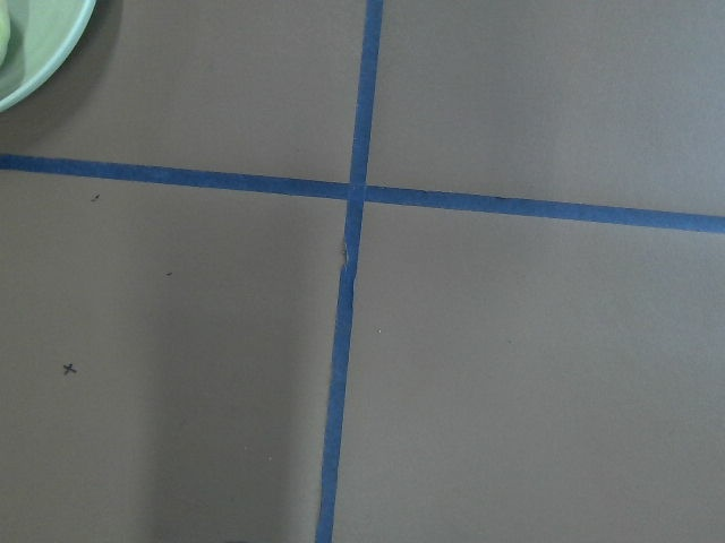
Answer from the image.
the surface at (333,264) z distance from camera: 32.0 cm
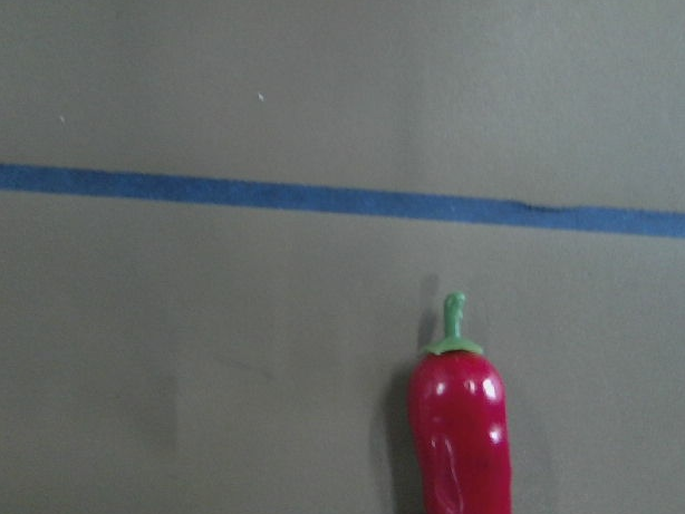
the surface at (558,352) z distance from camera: 19.6 cm
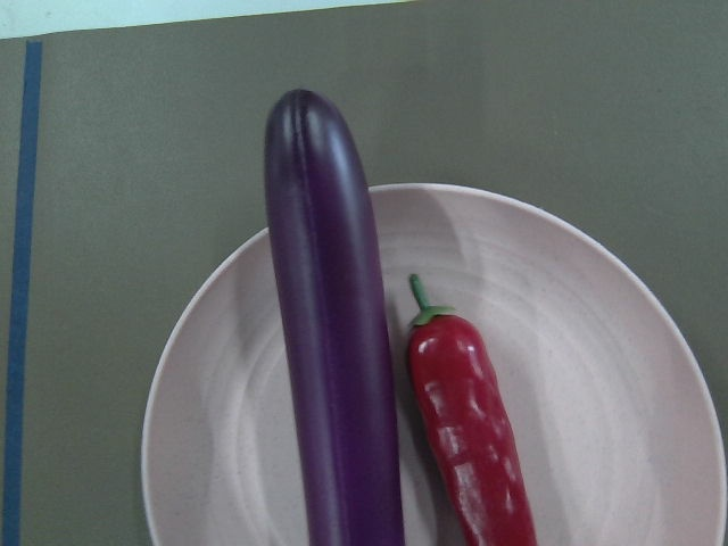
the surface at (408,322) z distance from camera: 23.4 cm
